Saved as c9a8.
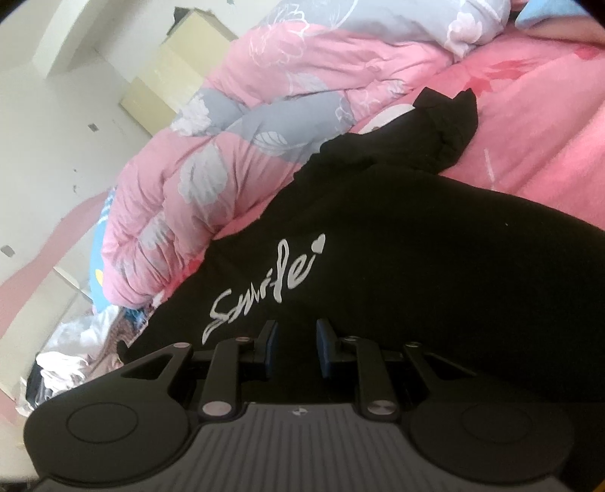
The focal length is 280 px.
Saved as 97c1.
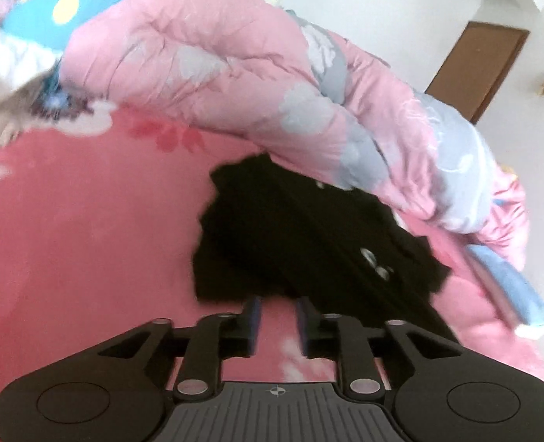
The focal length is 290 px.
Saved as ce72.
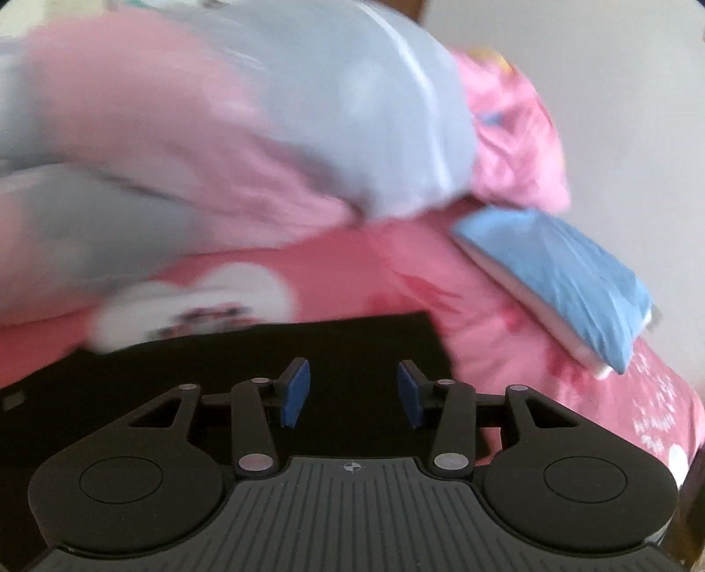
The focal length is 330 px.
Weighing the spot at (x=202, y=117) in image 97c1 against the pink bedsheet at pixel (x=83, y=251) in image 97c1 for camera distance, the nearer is the pink bedsheet at pixel (x=83, y=251) in image 97c1.
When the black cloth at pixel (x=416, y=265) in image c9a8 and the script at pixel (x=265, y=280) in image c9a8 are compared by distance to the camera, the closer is the black cloth.
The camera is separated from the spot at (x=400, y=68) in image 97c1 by 2.067 m.
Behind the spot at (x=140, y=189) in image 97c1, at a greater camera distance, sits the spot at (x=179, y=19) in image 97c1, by 0.074 m.
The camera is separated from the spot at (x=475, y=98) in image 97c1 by 1.608 m.
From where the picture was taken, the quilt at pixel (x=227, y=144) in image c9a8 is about 0.402 m away.
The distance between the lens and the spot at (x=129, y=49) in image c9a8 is 1.736 m.
